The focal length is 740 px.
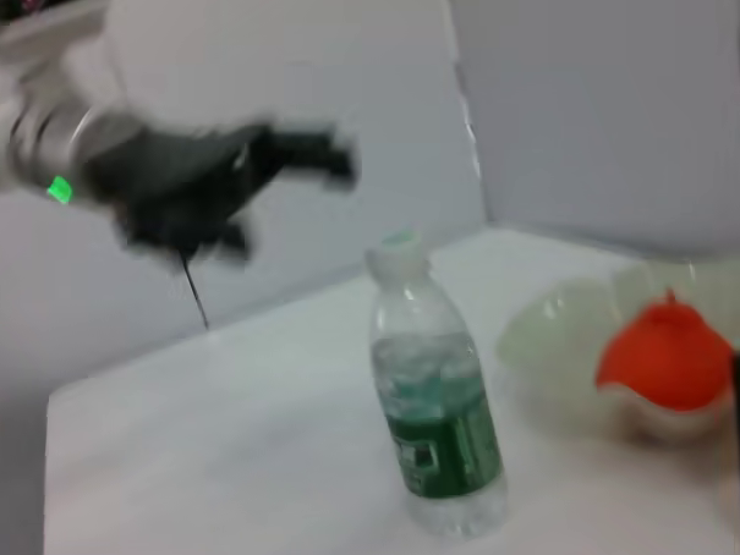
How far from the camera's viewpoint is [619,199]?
0.788 m

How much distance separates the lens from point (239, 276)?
0.891m

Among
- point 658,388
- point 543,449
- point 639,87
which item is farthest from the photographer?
point 639,87

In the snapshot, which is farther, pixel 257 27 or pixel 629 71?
pixel 257 27

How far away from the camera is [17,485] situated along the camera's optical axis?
83.0 cm

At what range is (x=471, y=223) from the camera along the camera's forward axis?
1.004m

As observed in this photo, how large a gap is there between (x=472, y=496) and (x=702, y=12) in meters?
0.462

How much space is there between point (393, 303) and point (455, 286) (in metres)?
0.464

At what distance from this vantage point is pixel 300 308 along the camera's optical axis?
90.3 cm

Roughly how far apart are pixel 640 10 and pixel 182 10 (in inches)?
18.40

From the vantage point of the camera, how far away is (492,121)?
37.03 inches

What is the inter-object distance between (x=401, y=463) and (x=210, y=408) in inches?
12.41

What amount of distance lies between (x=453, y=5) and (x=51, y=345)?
2.044 feet

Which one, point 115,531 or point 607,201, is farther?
point 607,201

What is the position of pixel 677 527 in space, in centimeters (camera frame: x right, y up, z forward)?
(16.1, -13.1, 39.1)

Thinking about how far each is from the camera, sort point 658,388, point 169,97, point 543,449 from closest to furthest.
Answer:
point 658,388 → point 543,449 → point 169,97

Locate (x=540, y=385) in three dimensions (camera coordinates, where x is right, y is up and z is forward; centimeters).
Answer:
(11.4, -7.3, 49.7)

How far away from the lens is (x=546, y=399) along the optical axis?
1.814ft

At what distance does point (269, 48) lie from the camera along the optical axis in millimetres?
853

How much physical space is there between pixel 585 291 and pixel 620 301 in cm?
2.7

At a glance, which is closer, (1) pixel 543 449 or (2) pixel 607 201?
(1) pixel 543 449

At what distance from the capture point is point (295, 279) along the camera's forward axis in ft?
3.017

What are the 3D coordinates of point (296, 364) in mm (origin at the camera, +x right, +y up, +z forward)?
(-73, -87, 736)
